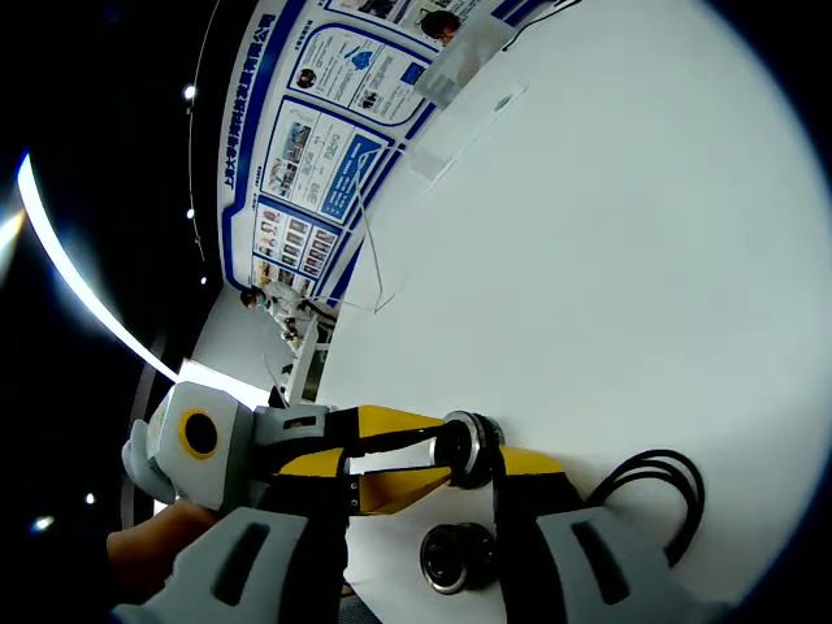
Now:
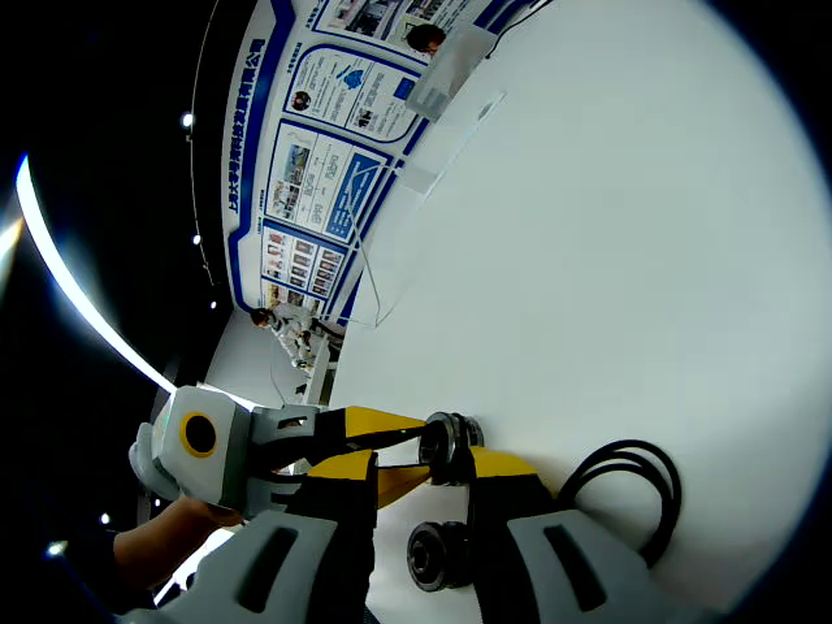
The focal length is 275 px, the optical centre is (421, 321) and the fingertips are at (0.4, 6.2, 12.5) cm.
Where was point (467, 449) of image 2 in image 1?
[495, 448]
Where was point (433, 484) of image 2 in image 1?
[451, 485]
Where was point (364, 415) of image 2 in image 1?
[379, 414]
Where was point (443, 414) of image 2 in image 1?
[464, 413]
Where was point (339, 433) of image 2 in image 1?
[352, 434]
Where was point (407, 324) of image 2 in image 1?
[413, 314]
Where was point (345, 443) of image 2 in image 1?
[357, 444]
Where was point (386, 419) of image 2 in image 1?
[402, 418]
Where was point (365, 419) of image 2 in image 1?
[380, 418]
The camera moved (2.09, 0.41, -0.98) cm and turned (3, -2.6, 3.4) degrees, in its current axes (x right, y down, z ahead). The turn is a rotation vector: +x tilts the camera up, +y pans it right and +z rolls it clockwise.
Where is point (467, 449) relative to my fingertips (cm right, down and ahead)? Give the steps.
Match in image 1: (495, 448)
Lens distortion: too large to triangulate
Depth by eye ≈ 10.8 cm
Right of the camera ≈ 2.0 cm
Down from the camera ≈ 5.5 cm
From the fingertips = (right, down, depth) - fingertips = (2.0, 5.5, 10.8) - (0.4, 6.2, 12.5) = (1.6, -0.7, -1.7) cm
Is that point where the fingertips would close? yes
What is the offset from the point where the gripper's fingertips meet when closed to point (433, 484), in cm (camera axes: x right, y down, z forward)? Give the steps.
Match in image 1: (451, 485)
Lens distortion: too large to triangulate
Depth by eye ≈ 13.2 cm
Right of the camera ≈ 0.7 cm
Down from the camera ≈ 8.9 cm
From the fingertips = (right, down, depth) - fingertips = (0.7, 8.9, 13.2) - (0.4, 6.2, 12.5) = (0.3, 2.7, 0.7) cm
Is that point where the fingertips would close? no
